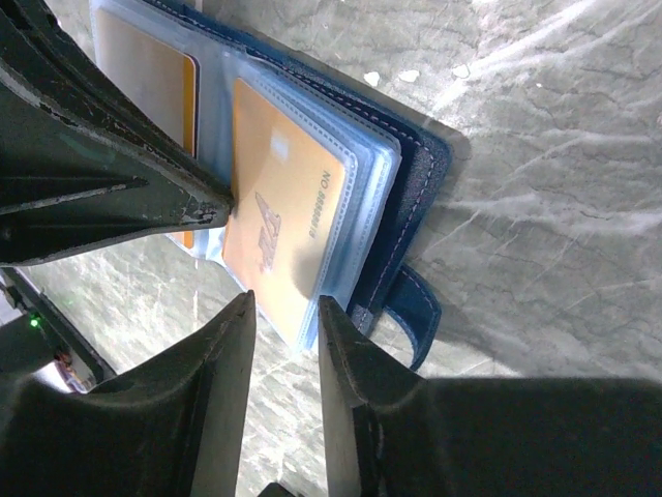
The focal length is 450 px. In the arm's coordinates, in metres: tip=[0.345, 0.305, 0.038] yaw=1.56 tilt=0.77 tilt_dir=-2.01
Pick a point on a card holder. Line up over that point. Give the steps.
Card holder: pixel (389, 155)
Where the gripper would land: (304, 289)
Gap right in the image: about 0.027 m
Gap up in the image: about 0.054 m
Image right, in the arm's axes = (cos(yaw), sin(yaw)) = (cos(1.56), sin(1.56)) = (0.011, 1.000)
Image up, in the arm's axes = (-sin(yaw), cos(yaw)) = (-1.000, 0.011)
Move = gap right * image right + gap up * image up = 0.027 * (0.011, 1.000) + 0.054 * (-1.000, 0.011) = (-0.054, 0.028) m
Target = tip + move = (0.345, 0.305) + (-0.054, 0.028) = (0.291, 0.333) m
Length of the move = sqrt((-0.054)^2 + 0.028^2) = 0.061 m
Lined up before the move (within 0.02 m)? 0.061 >= 0.02, so no
